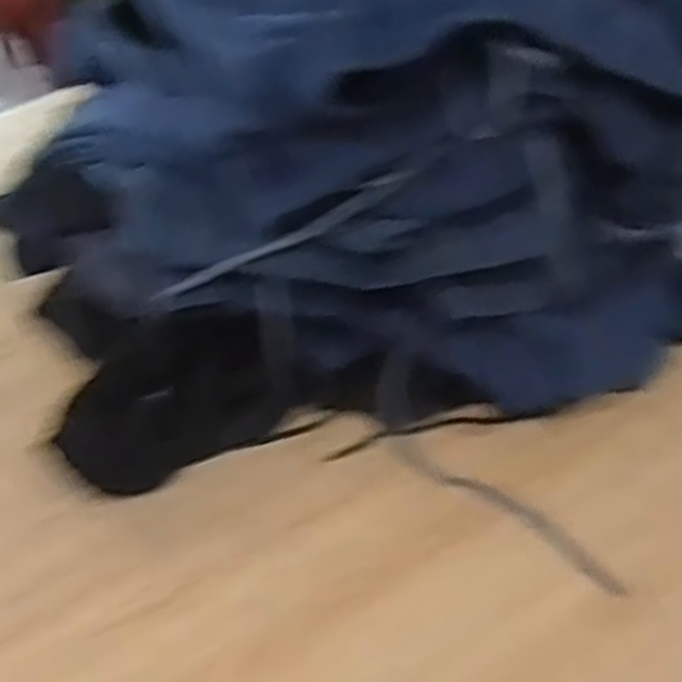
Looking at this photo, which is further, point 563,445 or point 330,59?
point 563,445

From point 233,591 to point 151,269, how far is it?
0.743 ft

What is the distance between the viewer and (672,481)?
0.620m

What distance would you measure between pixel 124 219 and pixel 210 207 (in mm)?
62

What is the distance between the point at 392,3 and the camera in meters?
0.551

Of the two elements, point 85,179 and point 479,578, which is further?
point 85,179

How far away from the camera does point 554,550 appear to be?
58.8 cm

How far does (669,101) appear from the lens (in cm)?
59.9

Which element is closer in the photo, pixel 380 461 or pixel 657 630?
pixel 657 630

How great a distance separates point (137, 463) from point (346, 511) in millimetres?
165

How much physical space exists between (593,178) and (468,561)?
265 mm

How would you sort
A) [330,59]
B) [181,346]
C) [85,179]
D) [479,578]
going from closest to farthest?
[330,59] < [479,578] < [85,179] < [181,346]

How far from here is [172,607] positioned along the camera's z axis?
0.609 m

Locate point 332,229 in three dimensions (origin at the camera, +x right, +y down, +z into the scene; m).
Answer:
(-0.006, -0.076, 0.608)

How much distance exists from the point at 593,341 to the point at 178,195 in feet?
1.019

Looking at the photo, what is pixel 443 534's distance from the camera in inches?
24.00

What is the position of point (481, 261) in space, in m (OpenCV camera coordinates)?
(0.094, -0.053, 0.595)

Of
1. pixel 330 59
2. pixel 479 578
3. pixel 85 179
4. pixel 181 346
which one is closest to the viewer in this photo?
pixel 330 59

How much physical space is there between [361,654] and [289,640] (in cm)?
4.8

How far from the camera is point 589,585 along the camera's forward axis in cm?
56.5

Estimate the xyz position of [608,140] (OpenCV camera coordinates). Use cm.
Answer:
(17.8, -13.4, 58.5)

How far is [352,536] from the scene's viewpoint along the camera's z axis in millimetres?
619

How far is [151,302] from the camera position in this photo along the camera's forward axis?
629 millimetres
